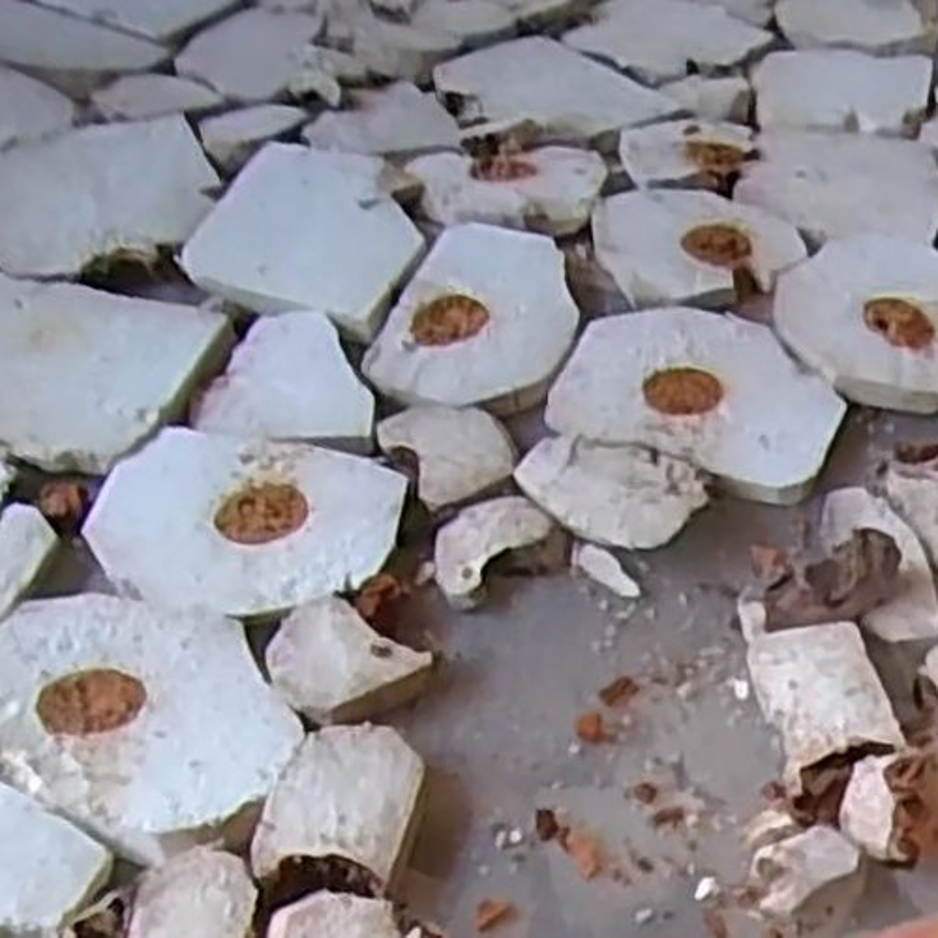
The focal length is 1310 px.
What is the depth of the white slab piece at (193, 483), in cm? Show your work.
Endpoints: (92, 505), (394, 548)
Physical size ≈ 11.0 cm
Apparent size = sqrt((394 - 92)^2 + (548 - 505)^2) = 305 px
Distance = focal length * physical size / apparent size = 1310 * 11.0 / 305 = 47.2 cm
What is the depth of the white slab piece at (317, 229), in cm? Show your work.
Endpoints: (222, 197), (405, 275)
Physical size ≈ 8.9 cm
Apparent size = sqrt((405 - 222)^2 + (275 - 197)^2) = 199 px
Distance = focal length * physical size / apparent size = 1310 * 8.9 / 199 = 58.6 cm
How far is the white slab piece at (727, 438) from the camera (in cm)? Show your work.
Endpoints: (571, 351), (834, 440)
Physical size ≈ 11.2 cm
Apparent size = sqrt((834 - 571)^2 + (440 - 351)^2) = 278 px
Distance = focal length * physical size / apparent size = 1310 * 11.2 / 278 = 52.8 cm
